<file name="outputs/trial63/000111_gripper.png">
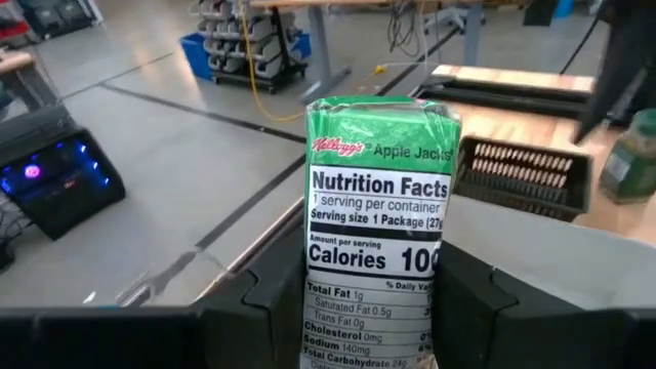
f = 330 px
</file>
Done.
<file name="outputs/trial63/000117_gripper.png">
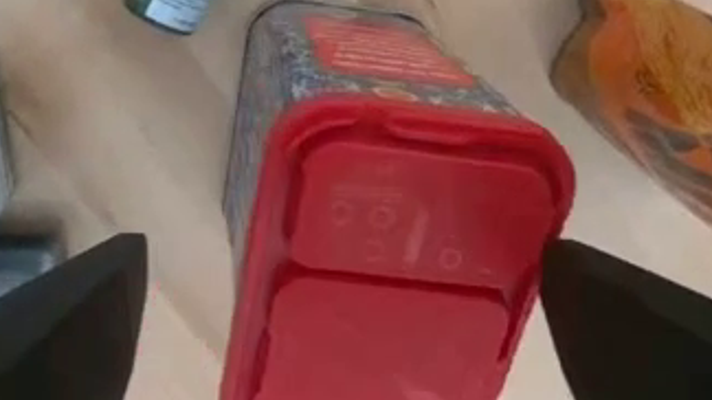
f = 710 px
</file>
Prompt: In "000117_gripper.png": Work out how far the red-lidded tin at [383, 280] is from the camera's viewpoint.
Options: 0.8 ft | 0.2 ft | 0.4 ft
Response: 0.4 ft

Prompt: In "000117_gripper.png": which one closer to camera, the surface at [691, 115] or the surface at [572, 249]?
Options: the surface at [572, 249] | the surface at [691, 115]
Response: the surface at [572, 249]

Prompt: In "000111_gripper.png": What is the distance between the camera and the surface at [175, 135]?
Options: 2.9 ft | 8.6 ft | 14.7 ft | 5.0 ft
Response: 8.6 ft

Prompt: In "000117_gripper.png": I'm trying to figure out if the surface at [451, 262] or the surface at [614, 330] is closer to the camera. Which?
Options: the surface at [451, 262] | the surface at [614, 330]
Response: the surface at [614, 330]

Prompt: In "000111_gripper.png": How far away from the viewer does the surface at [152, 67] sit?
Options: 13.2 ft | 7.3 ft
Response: 13.2 ft

